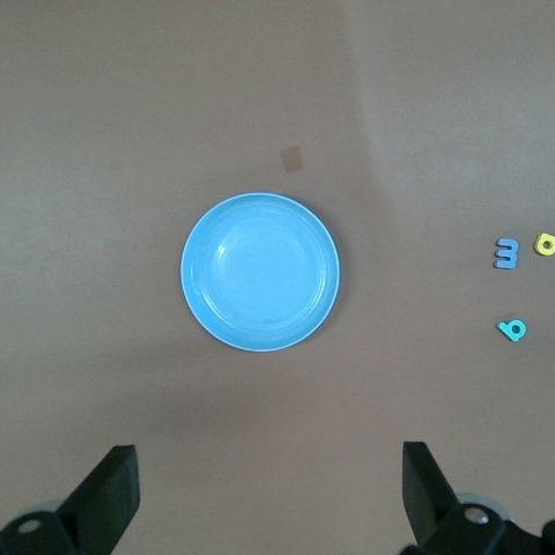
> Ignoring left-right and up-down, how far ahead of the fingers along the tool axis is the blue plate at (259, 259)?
roughly 41.3 centimetres
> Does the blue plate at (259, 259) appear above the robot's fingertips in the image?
yes
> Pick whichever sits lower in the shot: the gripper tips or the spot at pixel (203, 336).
the gripper tips
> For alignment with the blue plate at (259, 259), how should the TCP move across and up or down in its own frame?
left by 4.3 centimetres and up by 5.5 centimetres
